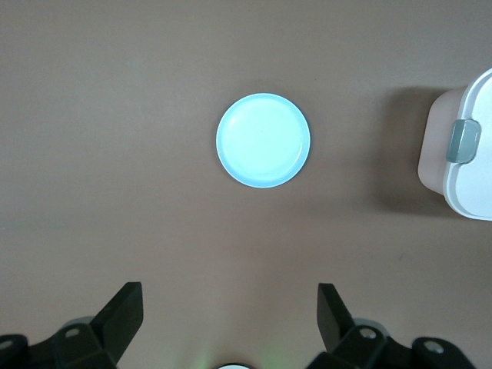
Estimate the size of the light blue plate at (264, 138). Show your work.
Real span ≈ 18.5 cm
Edges: (217, 149), (308, 131)
Apparent span = √((308 − 217)² + (149 − 131)²) = 93 px
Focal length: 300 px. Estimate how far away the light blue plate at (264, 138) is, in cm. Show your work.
Depth = focal length × real span / apparent span = 300 × 18.5 / 93 = 59.7 cm
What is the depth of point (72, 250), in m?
0.668
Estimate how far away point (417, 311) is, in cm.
67.6
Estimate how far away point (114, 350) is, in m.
0.124
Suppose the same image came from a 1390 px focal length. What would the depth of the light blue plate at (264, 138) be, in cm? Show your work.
Depth = focal length × real span / apparent span = 1390 × 18.5 / 93 = 276.5 cm
